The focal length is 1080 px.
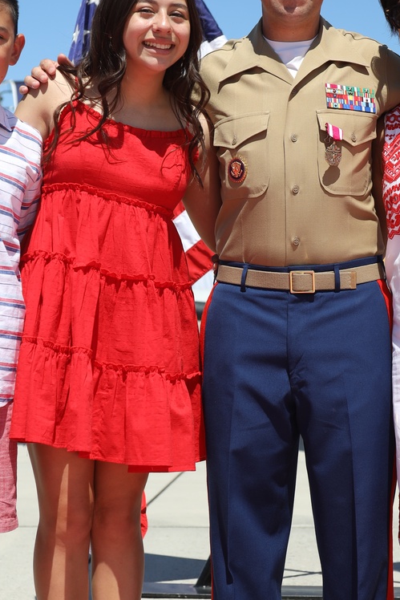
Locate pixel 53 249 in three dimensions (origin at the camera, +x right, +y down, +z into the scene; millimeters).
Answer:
(-387, -132, 2831)

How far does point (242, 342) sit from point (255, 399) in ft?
0.51

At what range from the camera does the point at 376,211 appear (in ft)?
10.00

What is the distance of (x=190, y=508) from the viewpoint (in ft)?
27.1

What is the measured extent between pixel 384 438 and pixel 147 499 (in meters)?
6.38

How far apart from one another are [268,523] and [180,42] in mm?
1338

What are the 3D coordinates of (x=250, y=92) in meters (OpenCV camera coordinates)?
(0.14, -0.58, 3.03)

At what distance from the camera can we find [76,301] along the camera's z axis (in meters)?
2.80

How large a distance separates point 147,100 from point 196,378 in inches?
31.2

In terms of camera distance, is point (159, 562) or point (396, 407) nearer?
point (396, 407)

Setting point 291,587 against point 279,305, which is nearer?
point 279,305

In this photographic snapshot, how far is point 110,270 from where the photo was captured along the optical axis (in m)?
2.85

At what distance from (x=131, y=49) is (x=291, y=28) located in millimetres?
470

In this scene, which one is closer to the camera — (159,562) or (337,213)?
(337,213)

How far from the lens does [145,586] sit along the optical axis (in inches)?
203

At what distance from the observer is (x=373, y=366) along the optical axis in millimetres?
2879

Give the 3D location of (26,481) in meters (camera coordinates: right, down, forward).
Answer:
(-1.56, 1.64, 9.70)

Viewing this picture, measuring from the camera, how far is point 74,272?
111 inches

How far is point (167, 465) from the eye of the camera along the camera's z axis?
279cm

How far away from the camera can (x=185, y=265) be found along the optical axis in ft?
9.94

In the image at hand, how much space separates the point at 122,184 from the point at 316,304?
24.0 inches
